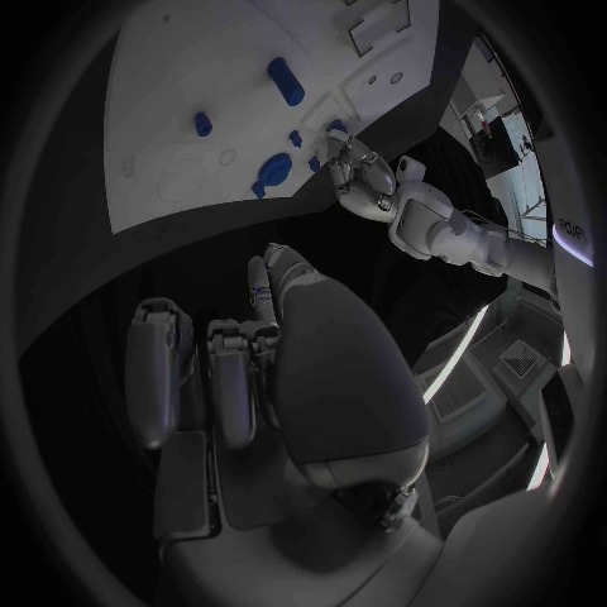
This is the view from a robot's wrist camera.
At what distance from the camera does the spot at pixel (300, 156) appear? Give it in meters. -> The depth is 0.27 meters.
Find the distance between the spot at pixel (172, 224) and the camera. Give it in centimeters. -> Close to 22 centimeters.
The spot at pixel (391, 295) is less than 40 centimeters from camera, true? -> no
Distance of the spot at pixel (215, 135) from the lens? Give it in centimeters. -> Looks like 12 centimeters.
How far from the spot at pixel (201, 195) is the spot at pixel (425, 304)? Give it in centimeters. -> Around 132 centimeters, point to point.
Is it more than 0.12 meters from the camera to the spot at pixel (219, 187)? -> yes
